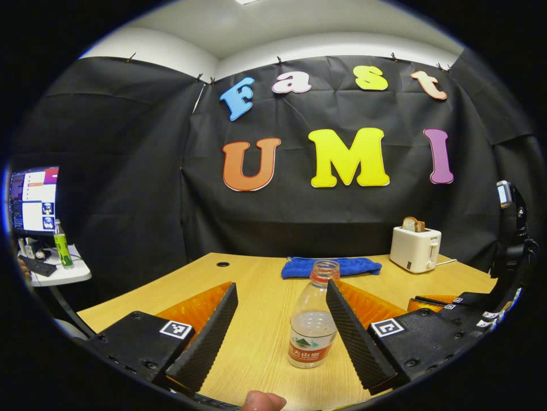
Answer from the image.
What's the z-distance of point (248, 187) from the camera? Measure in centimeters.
80.3 centimeters
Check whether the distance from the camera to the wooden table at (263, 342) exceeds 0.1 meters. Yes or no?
yes
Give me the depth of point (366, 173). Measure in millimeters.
666 millimeters
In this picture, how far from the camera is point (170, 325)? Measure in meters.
0.062 meters
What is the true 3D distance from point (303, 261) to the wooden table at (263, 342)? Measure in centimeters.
40.0 centimeters
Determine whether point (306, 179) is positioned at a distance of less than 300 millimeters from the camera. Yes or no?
no
